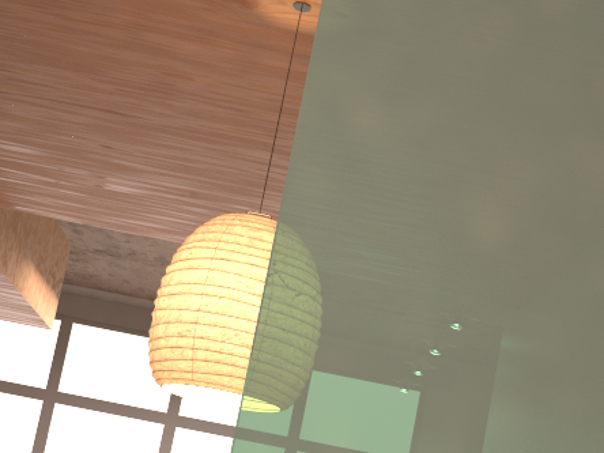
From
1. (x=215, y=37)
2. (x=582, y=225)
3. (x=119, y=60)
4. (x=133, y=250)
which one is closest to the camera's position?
(x=582, y=225)

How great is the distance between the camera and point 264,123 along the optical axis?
401 cm

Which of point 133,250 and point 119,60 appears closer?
point 119,60

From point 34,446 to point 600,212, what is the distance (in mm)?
9940

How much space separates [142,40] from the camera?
358 centimetres

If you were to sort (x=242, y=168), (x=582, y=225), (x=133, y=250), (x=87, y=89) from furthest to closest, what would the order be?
(x=133, y=250) > (x=242, y=168) > (x=87, y=89) > (x=582, y=225)

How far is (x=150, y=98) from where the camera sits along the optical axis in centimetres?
400

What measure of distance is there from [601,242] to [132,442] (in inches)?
387

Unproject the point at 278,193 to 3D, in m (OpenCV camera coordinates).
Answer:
(-0.09, -0.12, 4.69)

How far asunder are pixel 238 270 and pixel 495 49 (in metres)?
2.59

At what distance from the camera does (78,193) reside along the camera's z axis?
522 centimetres

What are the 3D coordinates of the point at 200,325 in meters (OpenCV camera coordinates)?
(-0.23, 0.23, 2.74)

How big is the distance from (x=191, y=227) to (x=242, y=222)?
2.54m

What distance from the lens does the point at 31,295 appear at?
7.01m

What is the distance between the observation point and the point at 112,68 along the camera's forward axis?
3.82 metres

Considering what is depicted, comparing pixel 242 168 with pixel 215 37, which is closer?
pixel 215 37

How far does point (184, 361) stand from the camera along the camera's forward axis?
2.75 meters

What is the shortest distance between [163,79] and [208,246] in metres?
1.13

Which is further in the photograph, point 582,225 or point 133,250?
point 133,250

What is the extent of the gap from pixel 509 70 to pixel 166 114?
395cm

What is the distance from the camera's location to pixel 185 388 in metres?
3.03

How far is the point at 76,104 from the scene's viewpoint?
4181mm

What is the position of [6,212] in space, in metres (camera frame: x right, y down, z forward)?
(-1.50, -0.06, 6.16)
